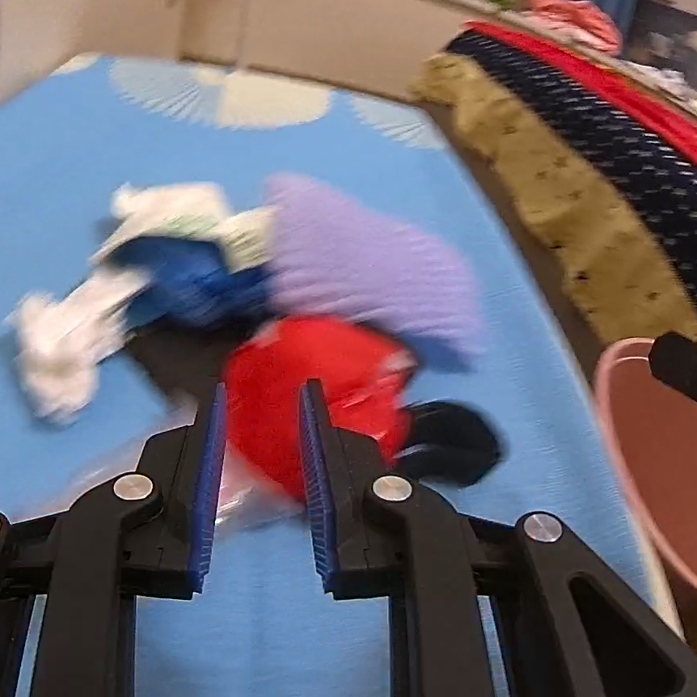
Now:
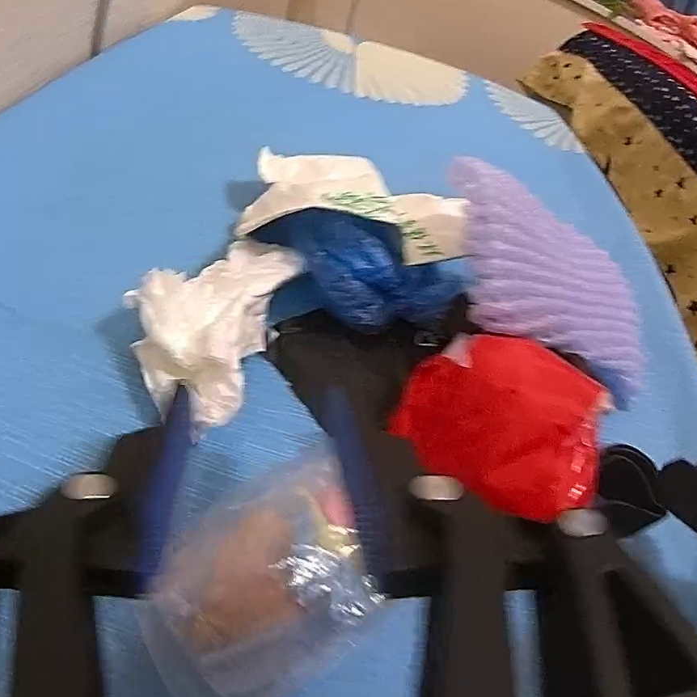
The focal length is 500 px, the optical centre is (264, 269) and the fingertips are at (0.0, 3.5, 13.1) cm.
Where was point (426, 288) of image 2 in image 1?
[251, 287]
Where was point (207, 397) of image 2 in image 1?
[68, 393]
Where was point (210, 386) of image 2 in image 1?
[70, 383]
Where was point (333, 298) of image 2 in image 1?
[176, 303]
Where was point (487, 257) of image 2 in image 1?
[288, 255]
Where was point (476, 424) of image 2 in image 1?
[279, 391]
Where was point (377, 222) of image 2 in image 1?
[197, 240]
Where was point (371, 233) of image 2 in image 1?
[198, 247]
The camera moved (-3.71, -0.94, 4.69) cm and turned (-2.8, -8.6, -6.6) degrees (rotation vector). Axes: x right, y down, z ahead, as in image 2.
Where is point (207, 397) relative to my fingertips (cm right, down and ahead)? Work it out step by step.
Match in image 1: (68, 393)
Lens distortion: too large to triangulate
Depth by eye ≈ 15.1 cm
Right of the camera ≈ -1.8 cm
Down from the camera ≈ 4.0 cm
Offset = (right, down, depth) - fingertips = (-1.8, 4.0, 15.1) - (0.0, 3.5, 13.1) = (-1.8, 0.5, 2.0) cm
Is that point where the fingertips would close? no
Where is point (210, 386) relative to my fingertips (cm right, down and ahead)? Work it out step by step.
Match in image 1: (70, 383)
Lens distortion: too large to triangulate
Depth by eye ≈ 15.2 cm
Right of the camera = (x - centre x) * depth / focal length = (210 - 264) * 15.2 / 500 = -1.6 cm
Down from the camera = (y - centre y) * depth / focal length = (386 - 269) * 15.2 / 500 = 3.6 cm
Offset = (right, down, depth) - fingertips = (-1.6, 3.6, 15.2) - (0.0, 3.5, 13.1) = (-1.6, 0.1, 2.1) cm
Is that point where the fingertips would close? no
